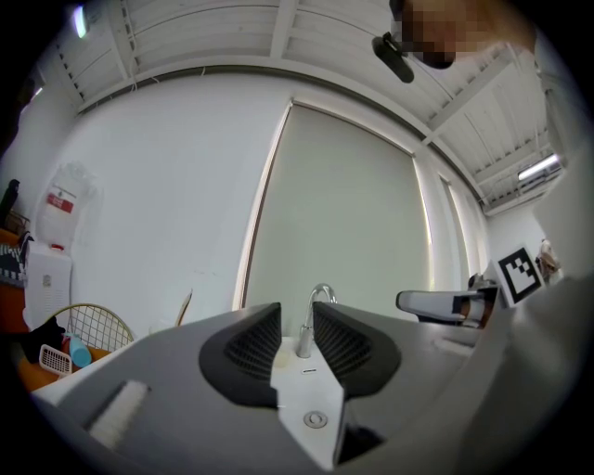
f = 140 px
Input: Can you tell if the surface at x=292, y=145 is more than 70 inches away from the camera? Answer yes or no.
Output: No
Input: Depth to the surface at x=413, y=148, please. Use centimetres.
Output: 120.6
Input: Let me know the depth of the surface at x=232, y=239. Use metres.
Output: 0.464
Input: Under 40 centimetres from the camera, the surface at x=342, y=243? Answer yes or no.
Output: No
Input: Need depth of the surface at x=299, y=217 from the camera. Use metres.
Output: 0.740
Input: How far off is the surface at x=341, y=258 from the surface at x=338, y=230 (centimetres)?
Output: 15.9
